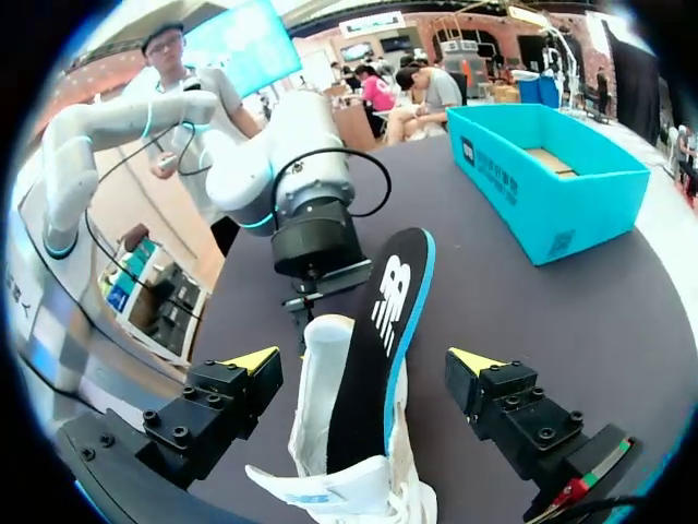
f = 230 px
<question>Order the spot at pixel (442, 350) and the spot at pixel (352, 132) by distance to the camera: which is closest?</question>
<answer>The spot at pixel (442, 350)</answer>
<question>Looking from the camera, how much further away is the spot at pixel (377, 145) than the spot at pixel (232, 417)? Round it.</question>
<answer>259 cm</answer>
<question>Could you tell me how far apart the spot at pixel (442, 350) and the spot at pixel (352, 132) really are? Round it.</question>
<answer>287 cm</answer>
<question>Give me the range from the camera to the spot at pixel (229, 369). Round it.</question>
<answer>7 cm</answer>
